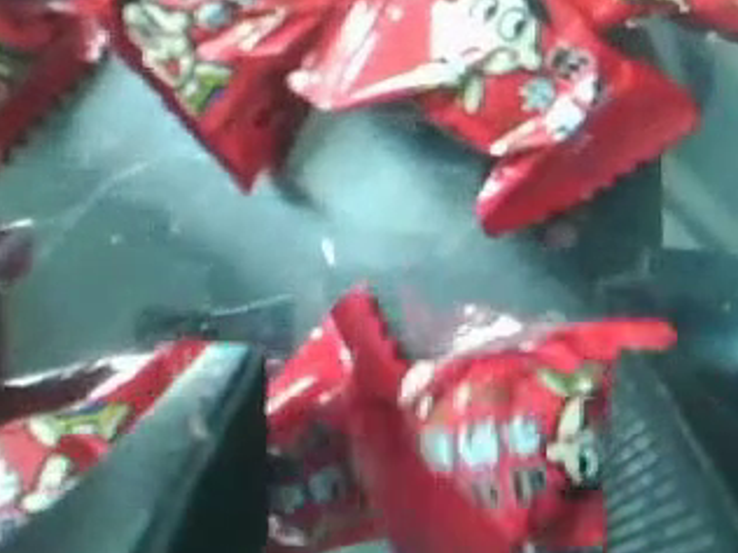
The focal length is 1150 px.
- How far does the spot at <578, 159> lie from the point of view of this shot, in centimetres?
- Around 12.2 cm.
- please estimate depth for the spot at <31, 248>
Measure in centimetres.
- Roughly 14.7 cm.
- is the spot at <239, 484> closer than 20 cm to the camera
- yes
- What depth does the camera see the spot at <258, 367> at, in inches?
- Estimated at 4.4 in.
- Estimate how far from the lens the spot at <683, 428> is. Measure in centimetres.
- 9.8 cm.
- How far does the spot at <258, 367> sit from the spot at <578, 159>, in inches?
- It comes to 1.6 in.
